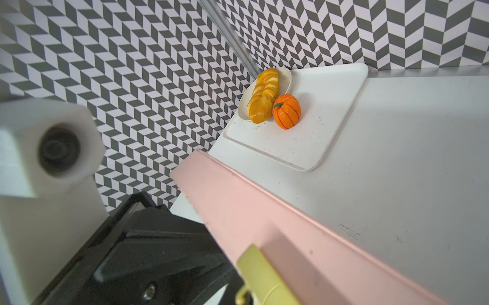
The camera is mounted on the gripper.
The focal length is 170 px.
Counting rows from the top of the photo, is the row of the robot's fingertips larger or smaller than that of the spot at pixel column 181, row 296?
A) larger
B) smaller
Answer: B)
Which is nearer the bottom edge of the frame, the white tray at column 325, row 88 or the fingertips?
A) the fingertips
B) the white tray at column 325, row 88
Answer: A)
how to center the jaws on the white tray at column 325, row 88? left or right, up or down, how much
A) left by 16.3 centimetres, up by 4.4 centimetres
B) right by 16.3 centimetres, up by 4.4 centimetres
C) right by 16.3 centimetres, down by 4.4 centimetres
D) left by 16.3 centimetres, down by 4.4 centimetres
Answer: B)
